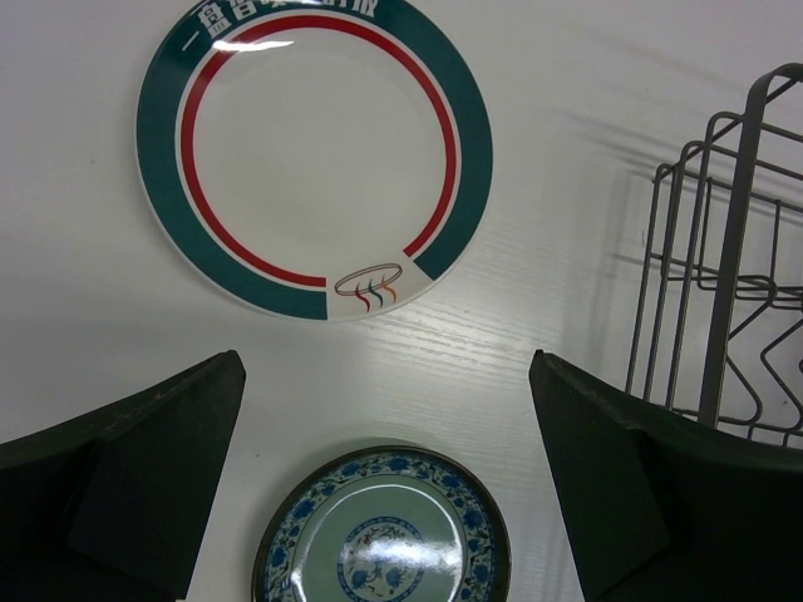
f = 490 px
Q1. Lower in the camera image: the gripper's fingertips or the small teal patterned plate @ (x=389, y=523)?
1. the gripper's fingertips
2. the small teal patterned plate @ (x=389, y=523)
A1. 2

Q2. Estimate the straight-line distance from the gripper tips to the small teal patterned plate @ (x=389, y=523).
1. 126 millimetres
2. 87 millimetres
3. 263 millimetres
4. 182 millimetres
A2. 4

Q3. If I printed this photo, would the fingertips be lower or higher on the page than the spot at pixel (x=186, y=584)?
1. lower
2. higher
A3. 2

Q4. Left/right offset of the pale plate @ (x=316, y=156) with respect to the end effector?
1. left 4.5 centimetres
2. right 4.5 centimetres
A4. 1

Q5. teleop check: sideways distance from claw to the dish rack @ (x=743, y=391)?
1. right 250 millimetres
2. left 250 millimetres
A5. 1

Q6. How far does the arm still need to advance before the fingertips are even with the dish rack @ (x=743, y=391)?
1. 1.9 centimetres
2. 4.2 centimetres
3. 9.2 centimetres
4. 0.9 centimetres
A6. 3

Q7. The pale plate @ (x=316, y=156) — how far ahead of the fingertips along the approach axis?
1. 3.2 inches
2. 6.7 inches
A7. 2

